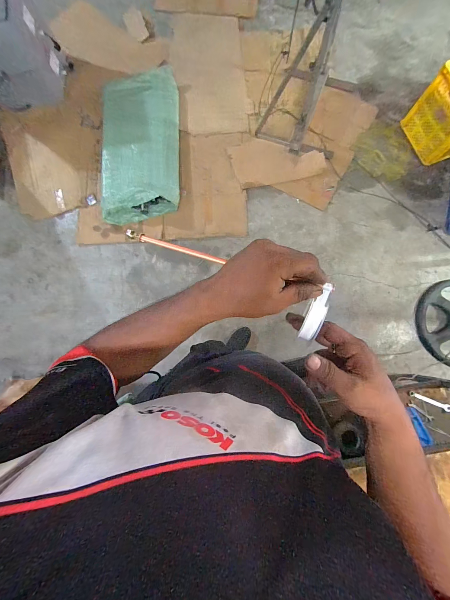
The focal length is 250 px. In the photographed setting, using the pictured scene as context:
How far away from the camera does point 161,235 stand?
57.00 inches

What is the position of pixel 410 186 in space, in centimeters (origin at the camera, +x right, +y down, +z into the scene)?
(106.5, -64.8, 140.6)

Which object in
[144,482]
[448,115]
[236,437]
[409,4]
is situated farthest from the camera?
[409,4]

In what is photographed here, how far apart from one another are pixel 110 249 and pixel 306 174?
123.0 centimetres

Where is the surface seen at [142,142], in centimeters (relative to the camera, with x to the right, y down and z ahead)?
(-48.4, -92.1, 143.4)

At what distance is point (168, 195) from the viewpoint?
1.427 meters

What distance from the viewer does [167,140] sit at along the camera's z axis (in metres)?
1.461

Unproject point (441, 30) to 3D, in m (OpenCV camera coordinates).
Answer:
(1.316, -1.638, 1.495)

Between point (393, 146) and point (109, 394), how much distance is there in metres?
1.925

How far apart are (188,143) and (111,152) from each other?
452 millimetres

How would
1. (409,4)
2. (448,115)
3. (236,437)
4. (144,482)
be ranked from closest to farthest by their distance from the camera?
1. (236,437)
2. (144,482)
3. (448,115)
4. (409,4)

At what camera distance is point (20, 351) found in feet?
4.430

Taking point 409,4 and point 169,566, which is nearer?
point 169,566

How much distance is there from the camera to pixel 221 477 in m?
0.275

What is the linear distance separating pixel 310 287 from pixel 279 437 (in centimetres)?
15.6

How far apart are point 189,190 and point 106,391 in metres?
1.400

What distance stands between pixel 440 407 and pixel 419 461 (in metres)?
1.107

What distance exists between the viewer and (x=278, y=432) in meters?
0.242

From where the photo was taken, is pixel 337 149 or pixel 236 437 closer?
pixel 236 437

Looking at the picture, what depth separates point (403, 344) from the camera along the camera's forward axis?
4.172 feet

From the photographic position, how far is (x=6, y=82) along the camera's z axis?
1.384m

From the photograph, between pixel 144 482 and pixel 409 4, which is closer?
pixel 144 482

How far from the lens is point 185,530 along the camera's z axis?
0.786ft
